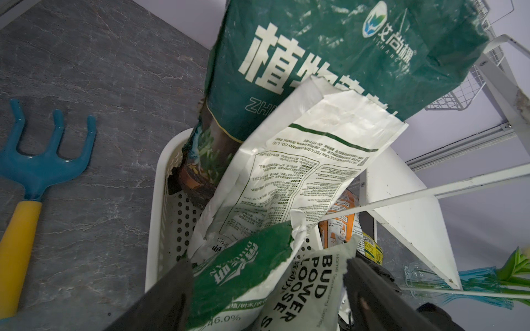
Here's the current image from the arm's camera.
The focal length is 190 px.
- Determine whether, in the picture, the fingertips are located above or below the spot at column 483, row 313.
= above
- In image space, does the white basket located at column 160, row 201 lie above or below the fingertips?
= above
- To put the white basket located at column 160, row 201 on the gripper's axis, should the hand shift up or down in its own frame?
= down
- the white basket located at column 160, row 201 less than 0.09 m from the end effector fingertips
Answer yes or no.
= no
